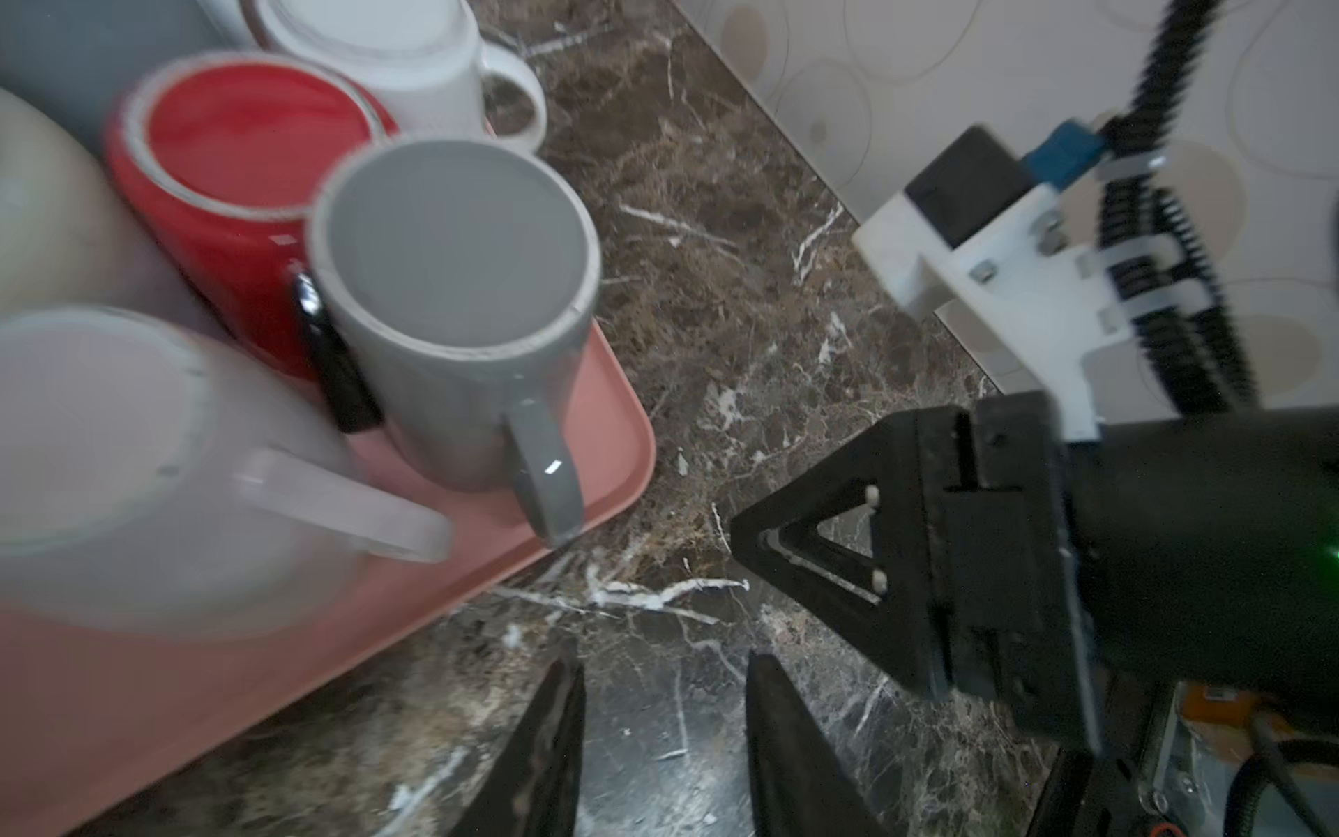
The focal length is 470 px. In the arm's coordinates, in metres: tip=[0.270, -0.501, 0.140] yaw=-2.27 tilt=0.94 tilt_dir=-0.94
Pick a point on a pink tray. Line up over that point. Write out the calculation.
Pink tray: at (114, 707)
Going straight down, the gripper lands at: (568, 670)
Gap right in the image: about -0.151 m
Gap up in the image: about -0.008 m
Image right, in the arm's axes = (cos(yaw), sin(yaw)) = (cos(-2.27), sin(-2.27)) = (-0.644, -0.765)
Image up, in the arm's axes = (-sin(yaw), cos(yaw)) = (0.765, -0.644)
Move = gap right * image right + gap up * image up = -0.151 * (-0.644, -0.765) + (-0.008) * (0.765, -0.644) = (0.091, 0.121) m
Target = tip + move = (0.270, -0.501) + (0.091, 0.121) = (0.361, -0.380) m
Distance to move = sqrt(0.091^2 + 0.121^2) = 0.151 m
Lined up to begin with (within 0.02 m)? 0.151 >= 0.02, so no
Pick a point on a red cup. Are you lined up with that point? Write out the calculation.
Red cup: at (230, 132)
Going straight down, the gripper lands at: (568, 670)
Gap right in the image: about -0.134 m
Gap up in the image: about 0.150 m
Image right, in the arm's axes = (cos(yaw), sin(yaw)) = (cos(-2.27), sin(-2.27)) = (-0.644, -0.765)
Image up, in the arm's axes = (-sin(yaw), cos(yaw)) = (0.765, -0.644)
Move = gap right * image right + gap up * image up = -0.134 * (-0.644, -0.765) + 0.150 * (0.765, -0.644) = (0.201, 0.006) m
Target = tip + move = (0.270, -0.501) + (0.201, 0.006) = (0.471, -0.495) m
Distance to move = sqrt(0.201^2 + 0.006^2) = 0.201 m
Lined up (within 0.02 m)? 0.201 >= 0.02, so no
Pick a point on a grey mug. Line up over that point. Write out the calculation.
Grey mug: at (453, 245)
Going straight down, the gripper lands at: (568, 670)
Gap right in the image: about -0.060 m
Gap up in the image: about 0.113 m
Image right, in the arm's axes = (cos(yaw), sin(yaw)) = (cos(-2.27), sin(-2.27)) = (-0.644, -0.765)
Image up, in the arm's axes = (-sin(yaw), cos(yaw)) = (0.765, -0.644)
Move = gap right * image right + gap up * image up = -0.060 * (-0.644, -0.765) + 0.113 * (0.765, -0.644) = (0.125, -0.027) m
Target = tip + move = (0.270, -0.501) + (0.125, -0.027) = (0.395, -0.528) m
Distance to move = sqrt(0.125^2 + (-0.027)^2) = 0.128 m
Lined up to begin with (within 0.02 m)? 0.128 >= 0.02, so no
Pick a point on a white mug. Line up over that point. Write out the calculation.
White mug: at (406, 47)
Going straight down, the gripper lands at: (568, 670)
Gap right in the image: about -0.096 m
Gap up in the image: about 0.216 m
Image right, in the arm's axes = (cos(yaw), sin(yaw)) = (cos(-2.27), sin(-2.27)) = (-0.644, -0.765)
Image up, in the arm's axes = (-sin(yaw), cos(yaw)) = (0.765, -0.644)
Move = gap right * image right + gap up * image up = -0.096 * (-0.644, -0.765) + 0.216 * (0.765, -0.644) = (0.227, -0.066) m
Target = tip + move = (0.270, -0.501) + (0.227, -0.066) = (0.497, -0.567) m
Distance to move = sqrt(0.227^2 + (-0.066)^2) = 0.236 m
Lined up to begin with (within 0.02 m)? 0.236 >= 0.02, so no
